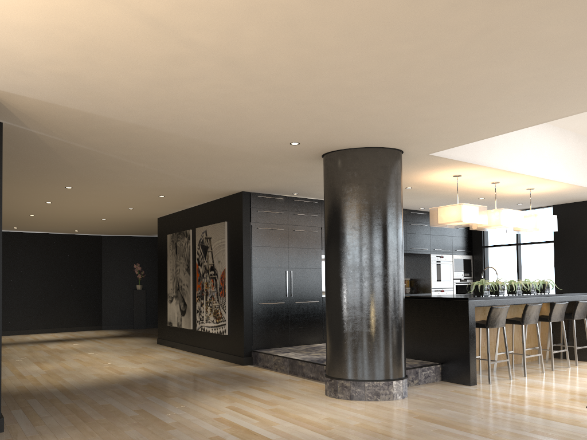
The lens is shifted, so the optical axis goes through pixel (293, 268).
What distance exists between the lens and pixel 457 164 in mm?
6325

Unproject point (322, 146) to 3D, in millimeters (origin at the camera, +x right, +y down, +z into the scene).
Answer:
(312, -1310, 5453)

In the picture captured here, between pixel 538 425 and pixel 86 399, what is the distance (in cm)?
463

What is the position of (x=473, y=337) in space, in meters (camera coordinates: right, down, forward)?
(2.19, 0.85, 6.17)

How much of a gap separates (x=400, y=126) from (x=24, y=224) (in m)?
10.2

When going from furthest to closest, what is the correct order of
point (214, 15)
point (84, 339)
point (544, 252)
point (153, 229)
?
point (153, 229), point (84, 339), point (544, 252), point (214, 15)

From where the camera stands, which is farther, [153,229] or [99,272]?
[99,272]

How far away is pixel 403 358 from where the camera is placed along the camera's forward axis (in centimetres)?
554

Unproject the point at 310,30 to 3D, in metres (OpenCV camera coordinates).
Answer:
(0.10, -1.38, 2.94)

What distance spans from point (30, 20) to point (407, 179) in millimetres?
5374

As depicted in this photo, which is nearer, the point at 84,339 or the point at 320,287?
the point at 320,287

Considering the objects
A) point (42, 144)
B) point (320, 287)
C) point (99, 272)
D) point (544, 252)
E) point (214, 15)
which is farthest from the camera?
point (99, 272)

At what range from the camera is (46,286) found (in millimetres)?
13777

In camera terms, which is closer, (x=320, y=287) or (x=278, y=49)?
(x=278, y=49)

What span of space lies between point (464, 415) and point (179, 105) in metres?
3.79

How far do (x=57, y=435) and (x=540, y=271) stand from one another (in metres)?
9.19

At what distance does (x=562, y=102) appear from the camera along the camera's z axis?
13.7ft

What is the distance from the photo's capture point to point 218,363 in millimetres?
8123

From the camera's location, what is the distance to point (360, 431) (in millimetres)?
4305

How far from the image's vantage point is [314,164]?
623cm

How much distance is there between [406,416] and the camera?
476 centimetres

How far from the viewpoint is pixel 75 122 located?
4535mm

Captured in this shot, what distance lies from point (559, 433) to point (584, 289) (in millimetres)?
6143
